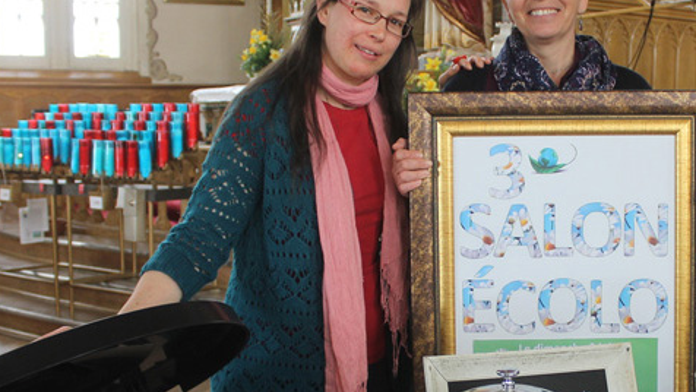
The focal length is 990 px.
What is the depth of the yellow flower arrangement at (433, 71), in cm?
565.8
